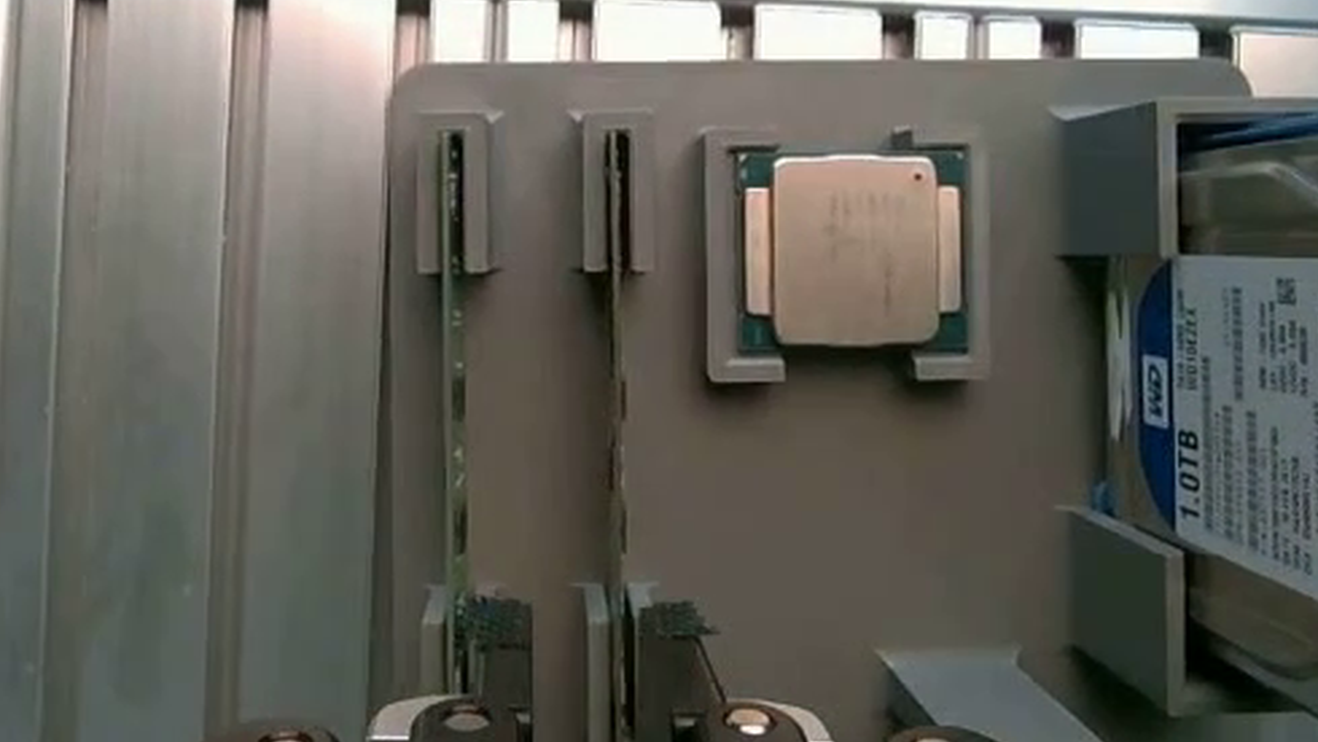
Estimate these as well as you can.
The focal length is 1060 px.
After a pan to centre the hard drive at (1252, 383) that stops halfway, on which side of centre does the hard drive remain, right or left? right
Would shoving the hard drive rightward bring it closer to the middle of the picture? no
